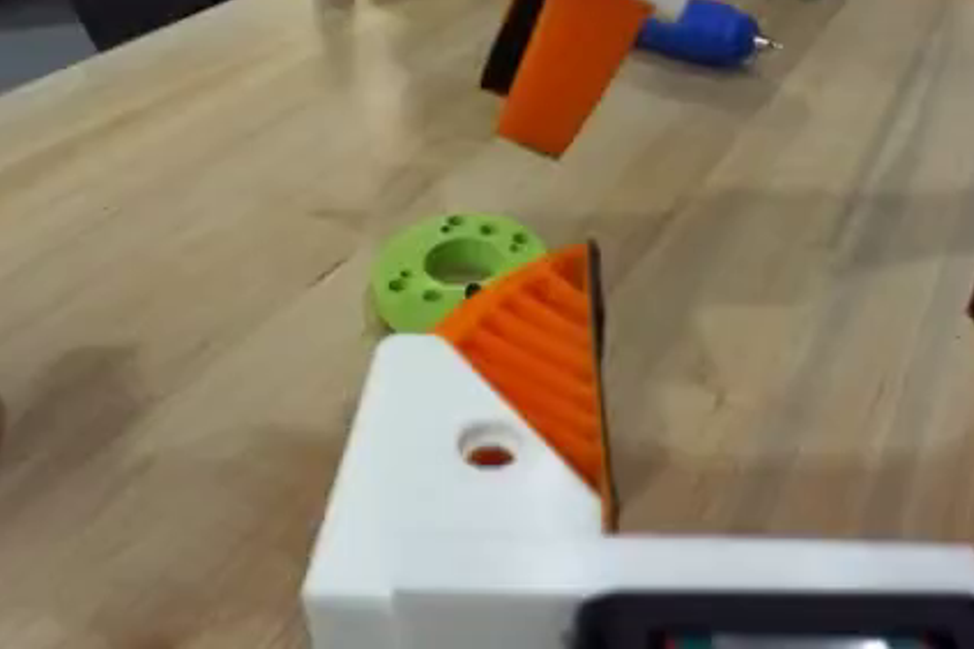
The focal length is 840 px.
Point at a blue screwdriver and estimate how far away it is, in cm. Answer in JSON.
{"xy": [717, 37], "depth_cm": 62.6}
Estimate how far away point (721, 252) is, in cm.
46.9
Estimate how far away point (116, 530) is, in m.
0.316
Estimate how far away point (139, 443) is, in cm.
34.9
